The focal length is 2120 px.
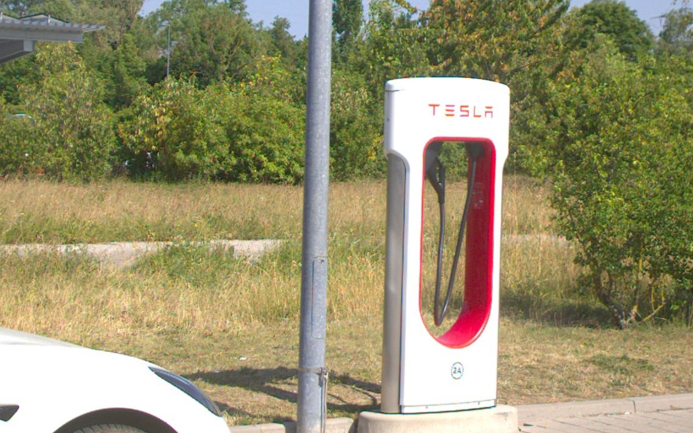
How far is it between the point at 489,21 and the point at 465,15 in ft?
1.88

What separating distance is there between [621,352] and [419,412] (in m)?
3.54

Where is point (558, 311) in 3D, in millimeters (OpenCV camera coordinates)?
(1581, 704, 15855)

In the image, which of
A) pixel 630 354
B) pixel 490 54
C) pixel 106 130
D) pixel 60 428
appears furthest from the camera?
pixel 490 54

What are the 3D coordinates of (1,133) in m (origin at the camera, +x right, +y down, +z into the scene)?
(-5.57, -1.33, 34.09)

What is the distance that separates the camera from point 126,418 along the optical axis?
6824 mm

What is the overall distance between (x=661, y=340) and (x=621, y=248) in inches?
28.1

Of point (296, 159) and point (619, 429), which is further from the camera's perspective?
point (296, 159)

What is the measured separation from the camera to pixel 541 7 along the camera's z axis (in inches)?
1613

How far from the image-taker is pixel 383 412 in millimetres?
11194

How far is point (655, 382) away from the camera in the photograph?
495 inches

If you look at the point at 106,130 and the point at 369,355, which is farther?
the point at 106,130

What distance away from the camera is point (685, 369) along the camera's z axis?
517 inches

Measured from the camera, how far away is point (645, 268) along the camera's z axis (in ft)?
48.7

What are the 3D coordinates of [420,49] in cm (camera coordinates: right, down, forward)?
(146, -329, 4187)

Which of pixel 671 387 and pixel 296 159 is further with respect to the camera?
pixel 296 159

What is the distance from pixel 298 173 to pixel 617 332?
22317 mm

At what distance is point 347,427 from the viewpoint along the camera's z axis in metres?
10.8

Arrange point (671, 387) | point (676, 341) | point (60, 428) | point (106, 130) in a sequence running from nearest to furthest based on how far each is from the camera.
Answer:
1. point (60, 428)
2. point (671, 387)
3. point (676, 341)
4. point (106, 130)

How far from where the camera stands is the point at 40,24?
5725 cm

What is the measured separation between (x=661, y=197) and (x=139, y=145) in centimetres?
2671

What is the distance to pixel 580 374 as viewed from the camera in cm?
1273

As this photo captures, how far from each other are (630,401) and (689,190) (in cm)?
299
